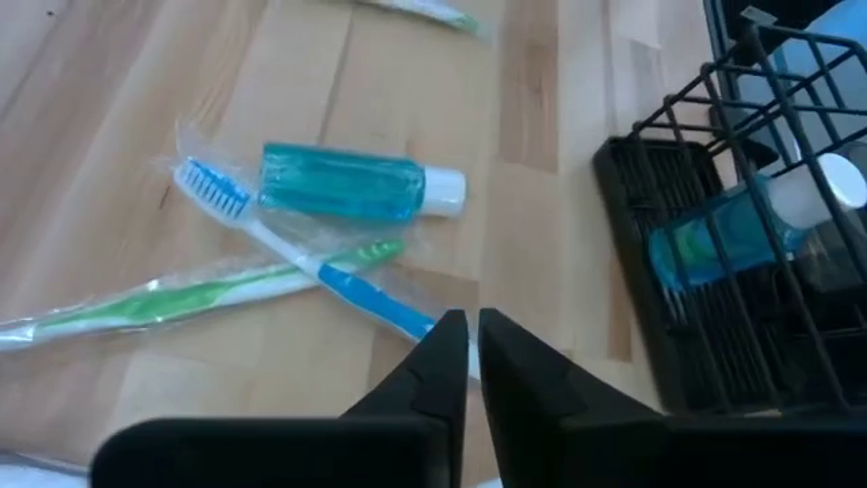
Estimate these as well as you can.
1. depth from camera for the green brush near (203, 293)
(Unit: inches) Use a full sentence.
The camera is separated from the green brush near (203, 293) by 6.5 inches.
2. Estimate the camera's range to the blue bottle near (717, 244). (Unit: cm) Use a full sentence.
Along the camera's viewing axis, the blue bottle near (717, 244) is 19.2 centimetres out.
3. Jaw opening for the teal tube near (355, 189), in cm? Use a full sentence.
The teal tube near (355, 189) is approximately 3.0 centimetres in width.
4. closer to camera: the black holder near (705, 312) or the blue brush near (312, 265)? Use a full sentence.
Between the black holder near (705, 312) and the blue brush near (312, 265), the one closer to the camera is the blue brush.
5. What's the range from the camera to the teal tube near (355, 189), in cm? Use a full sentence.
The range from the camera to the teal tube near (355, 189) is 19.0 centimetres.
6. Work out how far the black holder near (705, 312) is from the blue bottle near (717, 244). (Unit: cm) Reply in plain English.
Straight-line distance, the black holder near (705, 312) to the blue bottle near (717, 244): 4.7 centimetres.
